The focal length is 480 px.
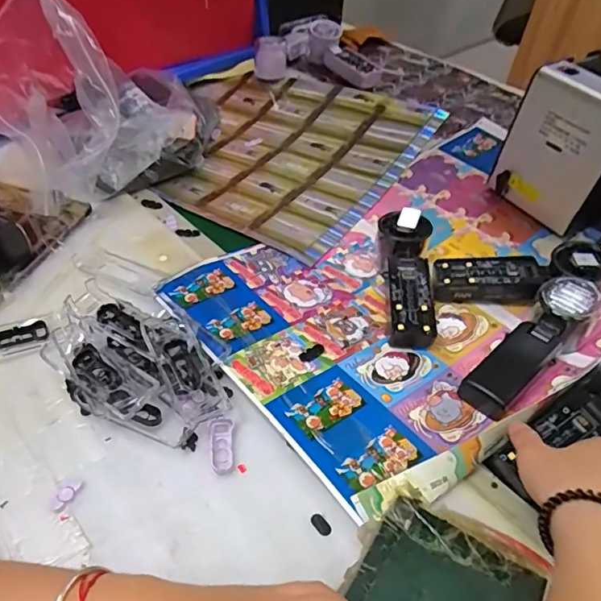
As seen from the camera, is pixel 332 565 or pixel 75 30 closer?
pixel 332 565

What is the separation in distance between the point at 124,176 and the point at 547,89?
49.6 cm

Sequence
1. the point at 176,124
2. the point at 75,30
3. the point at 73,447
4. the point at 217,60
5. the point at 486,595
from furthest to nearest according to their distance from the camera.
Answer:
the point at 217,60
the point at 176,124
the point at 75,30
the point at 73,447
the point at 486,595

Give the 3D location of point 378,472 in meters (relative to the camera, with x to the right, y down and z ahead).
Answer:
(0.062, 0.140, 0.383)

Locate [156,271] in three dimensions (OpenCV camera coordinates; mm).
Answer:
(-162, -31, 540)

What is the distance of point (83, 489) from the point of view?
35.6cm

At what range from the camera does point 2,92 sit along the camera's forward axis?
0.63 m

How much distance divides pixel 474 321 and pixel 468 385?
0.370ft

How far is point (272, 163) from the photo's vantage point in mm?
760

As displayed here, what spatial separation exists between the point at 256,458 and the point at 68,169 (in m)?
0.41

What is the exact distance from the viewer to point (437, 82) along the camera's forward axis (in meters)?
0.97

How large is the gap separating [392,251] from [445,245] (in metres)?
0.10

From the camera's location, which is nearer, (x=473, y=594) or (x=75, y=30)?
(x=473, y=594)

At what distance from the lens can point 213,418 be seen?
0.40 metres

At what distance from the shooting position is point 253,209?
2.188ft

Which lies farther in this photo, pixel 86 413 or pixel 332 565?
pixel 86 413

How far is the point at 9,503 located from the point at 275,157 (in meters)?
0.59

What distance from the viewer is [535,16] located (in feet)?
6.64

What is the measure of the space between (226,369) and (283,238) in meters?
0.24

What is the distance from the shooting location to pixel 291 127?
0.83 meters

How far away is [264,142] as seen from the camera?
0.81 metres

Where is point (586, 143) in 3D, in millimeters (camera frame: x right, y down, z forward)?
(301, -162, 577)

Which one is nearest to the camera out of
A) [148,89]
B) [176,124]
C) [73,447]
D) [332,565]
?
[332,565]
